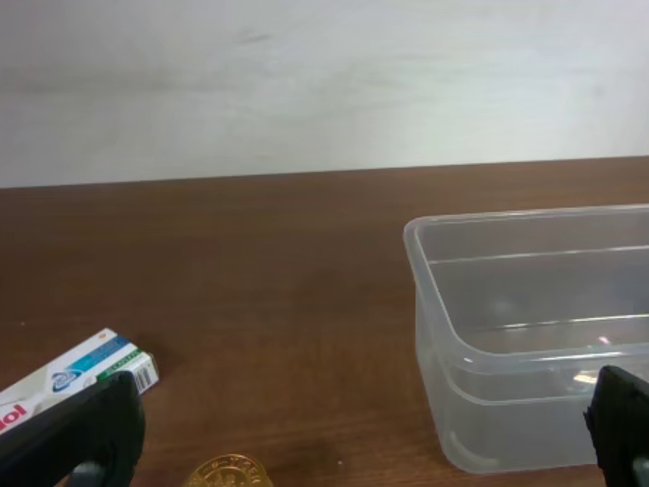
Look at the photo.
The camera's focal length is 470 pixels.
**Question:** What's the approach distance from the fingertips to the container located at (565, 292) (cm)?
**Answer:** 22.2 cm

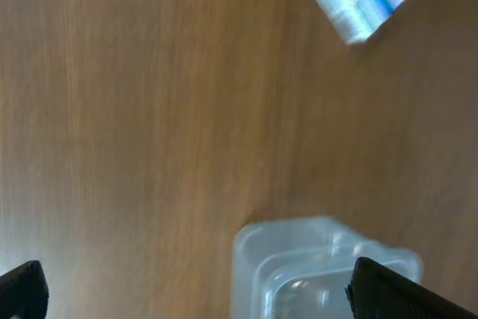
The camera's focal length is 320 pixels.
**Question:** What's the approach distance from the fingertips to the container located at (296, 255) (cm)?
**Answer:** 10.7 cm

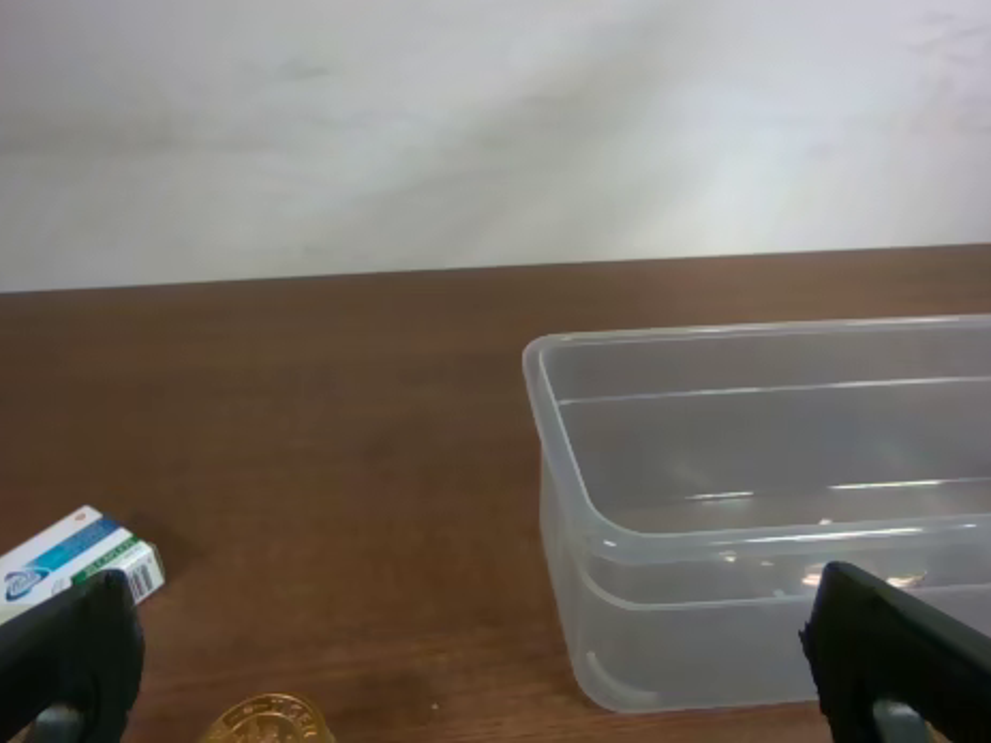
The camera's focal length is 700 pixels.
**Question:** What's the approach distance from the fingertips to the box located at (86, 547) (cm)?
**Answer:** 16.3 cm

